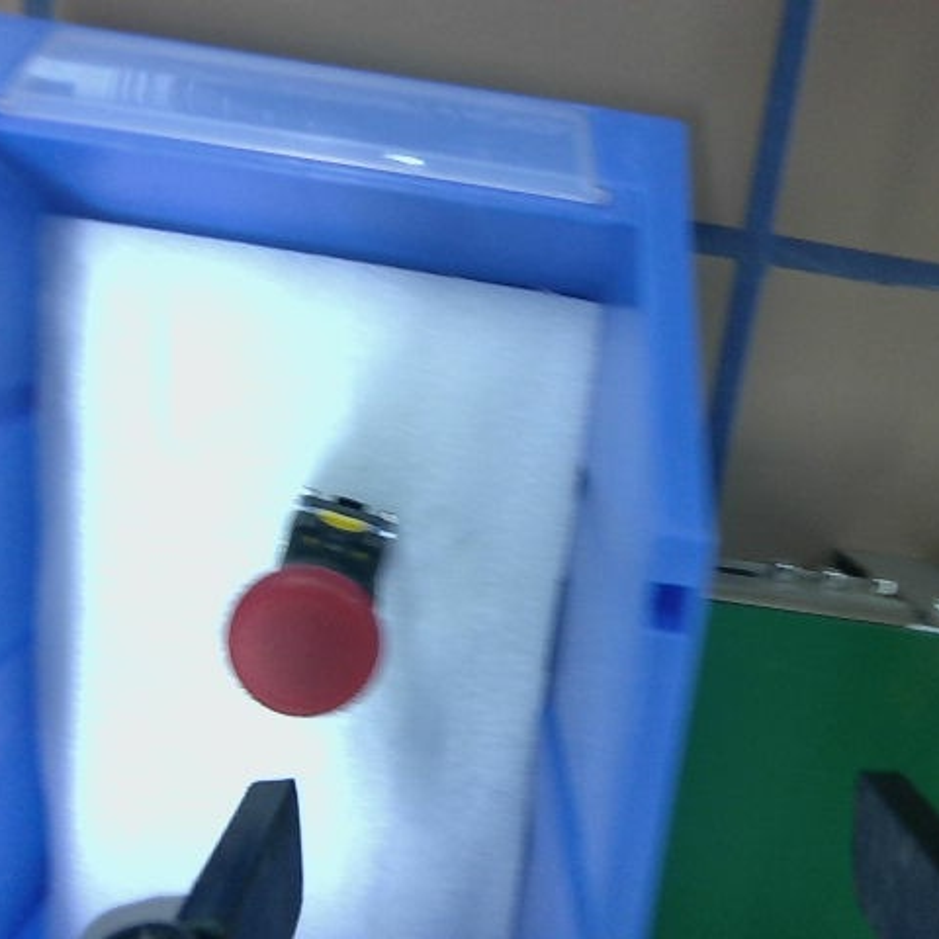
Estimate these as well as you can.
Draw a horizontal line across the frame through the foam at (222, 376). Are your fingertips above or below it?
Below.
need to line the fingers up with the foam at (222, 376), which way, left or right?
Left.
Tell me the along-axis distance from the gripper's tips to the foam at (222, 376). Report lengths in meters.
0.110 meters.
